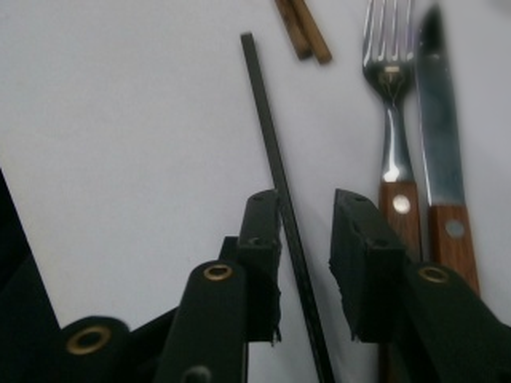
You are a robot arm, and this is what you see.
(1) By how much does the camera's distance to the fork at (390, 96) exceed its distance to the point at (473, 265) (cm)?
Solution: 3.8 cm.
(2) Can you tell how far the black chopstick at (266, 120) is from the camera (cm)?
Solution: 15.2 cm.
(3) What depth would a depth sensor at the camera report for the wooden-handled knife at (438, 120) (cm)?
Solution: 13.6 cm.
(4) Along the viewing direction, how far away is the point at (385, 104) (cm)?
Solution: 14.7 cm.
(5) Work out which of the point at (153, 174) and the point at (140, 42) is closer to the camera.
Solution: The point at (153, 174).
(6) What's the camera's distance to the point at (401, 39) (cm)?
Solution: 15.9 cm.
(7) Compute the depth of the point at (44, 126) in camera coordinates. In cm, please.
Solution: 17.2 cm.
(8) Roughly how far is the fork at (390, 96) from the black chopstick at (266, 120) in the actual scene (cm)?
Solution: 5.5 cm.
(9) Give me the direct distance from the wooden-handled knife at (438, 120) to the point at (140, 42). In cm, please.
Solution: 15.2 cm.
